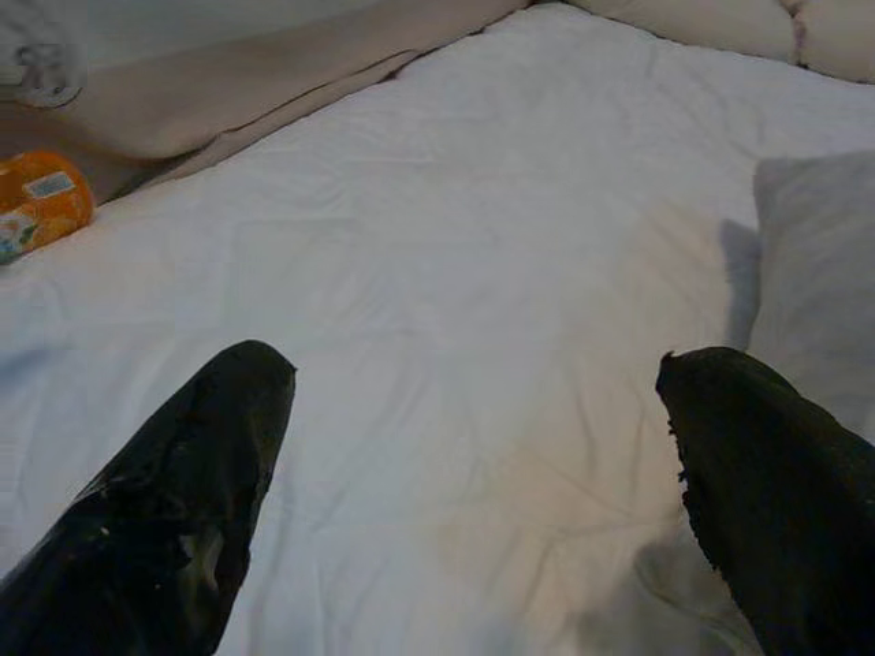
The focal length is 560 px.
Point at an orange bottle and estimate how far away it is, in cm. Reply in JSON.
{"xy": [43, 201], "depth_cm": 35.4}
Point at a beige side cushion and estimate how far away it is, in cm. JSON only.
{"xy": [272, 84], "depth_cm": 52.2}
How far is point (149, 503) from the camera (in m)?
0.060
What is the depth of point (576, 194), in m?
0.493
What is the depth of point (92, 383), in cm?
29.5
